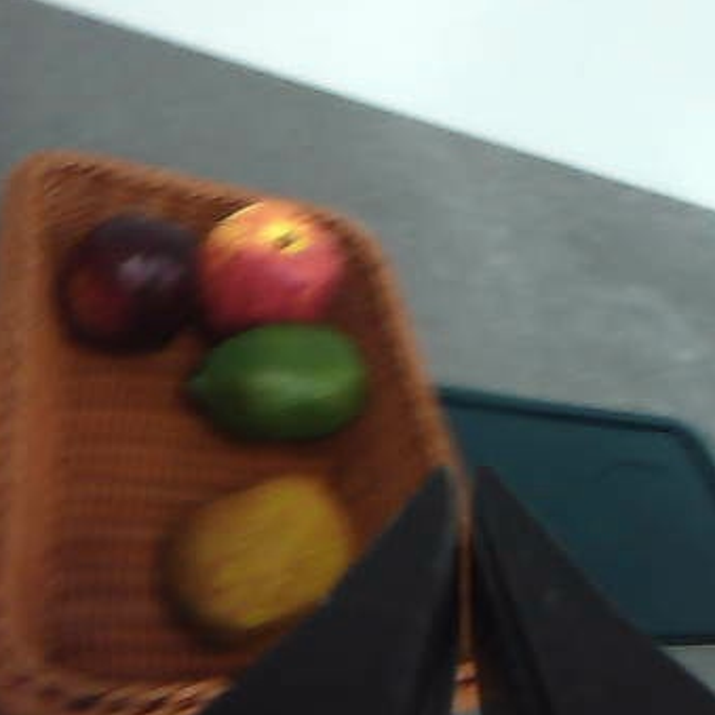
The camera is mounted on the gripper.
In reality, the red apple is 2.9 in wide.
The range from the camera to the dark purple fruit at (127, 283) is 17.0 in.
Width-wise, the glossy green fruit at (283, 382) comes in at 2.1 in.
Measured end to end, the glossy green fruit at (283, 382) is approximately 3.3 in.
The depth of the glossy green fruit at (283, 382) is 17.1 in.
